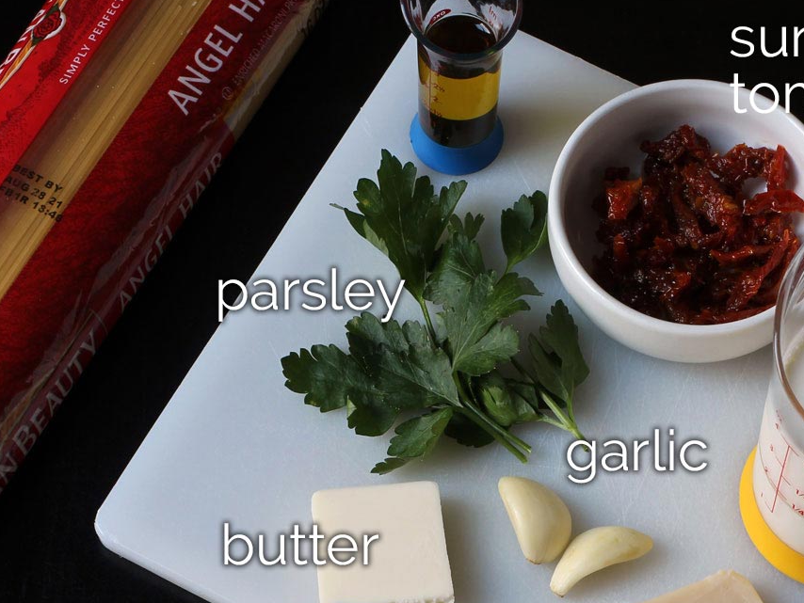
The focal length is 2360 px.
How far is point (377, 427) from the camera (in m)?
0.711
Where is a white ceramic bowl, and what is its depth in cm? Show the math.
Location: (624, 152)
Opposite edges: (594, 322), (743, 87)
Apparent size = √((743 - 594)² + (322 - 87)²) = 278 px
Physical size ≈ 8.4 cm
Depth = focal length · physical size / apparent size = 2360 · 8.4 / 278 = 71.3 cm
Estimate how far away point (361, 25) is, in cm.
76.6
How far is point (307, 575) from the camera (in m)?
0.714
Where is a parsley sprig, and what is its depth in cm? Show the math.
Location: (452, 330)
Opposite edges: (410, 164), (458, 441)
Apparent size = √((458 - 410)² + (441 - 164)²) = 281 px
Physical size ≈ 8.5 cm
Depth = focal length · physical size / apparent size = 2360 · 8.5 / 281 = 71.4 cm
